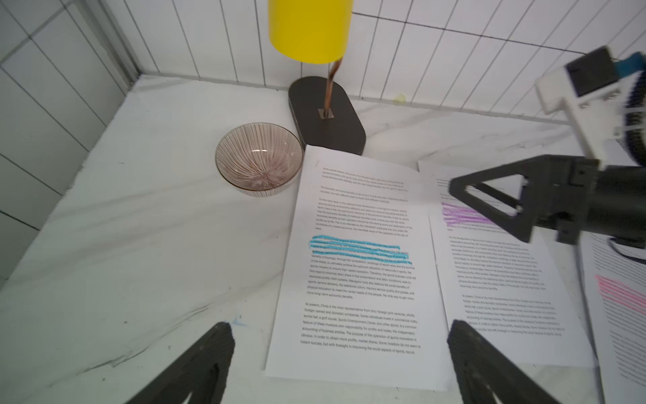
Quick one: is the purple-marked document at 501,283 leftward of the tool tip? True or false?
false
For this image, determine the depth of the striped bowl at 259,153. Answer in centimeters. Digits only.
34.6
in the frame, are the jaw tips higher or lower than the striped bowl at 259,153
lower
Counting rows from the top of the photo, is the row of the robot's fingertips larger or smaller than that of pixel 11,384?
smaller
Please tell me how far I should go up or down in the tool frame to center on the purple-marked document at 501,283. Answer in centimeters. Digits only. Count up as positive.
-16.3
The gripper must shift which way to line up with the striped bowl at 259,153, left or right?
left
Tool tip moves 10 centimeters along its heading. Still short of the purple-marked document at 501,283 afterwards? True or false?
true
